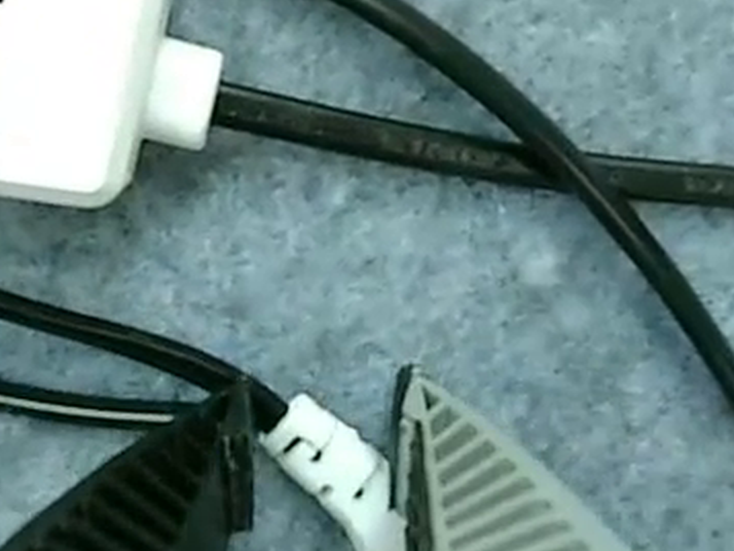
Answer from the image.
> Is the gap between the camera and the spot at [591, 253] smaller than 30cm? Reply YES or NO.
YES.
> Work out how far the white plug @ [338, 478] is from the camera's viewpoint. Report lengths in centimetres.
Around 12.3cm.
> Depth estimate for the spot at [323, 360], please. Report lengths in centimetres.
Around 12.4cm.
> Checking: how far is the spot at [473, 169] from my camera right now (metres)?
Around 0.118m.
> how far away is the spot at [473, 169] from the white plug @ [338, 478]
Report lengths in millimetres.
Around 44mm.
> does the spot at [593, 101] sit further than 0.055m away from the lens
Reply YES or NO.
YES.
